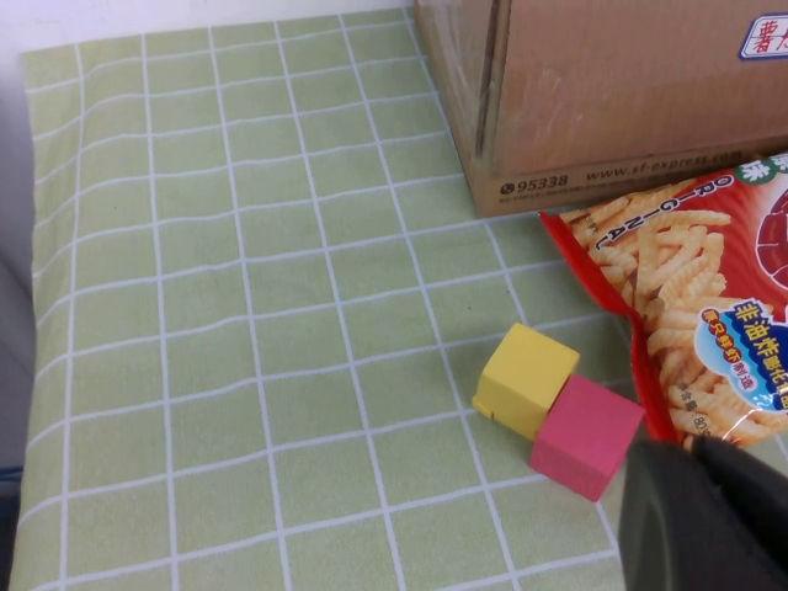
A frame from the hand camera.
### One statement says the pink cube at (586, 434) is right of the image centre; another says it is left. Which should be rejected, the first or the second?
The second

### In a top-bottom mirrored copy of this photo, which side shows the pink cube at (586, 434), left or right?
Right

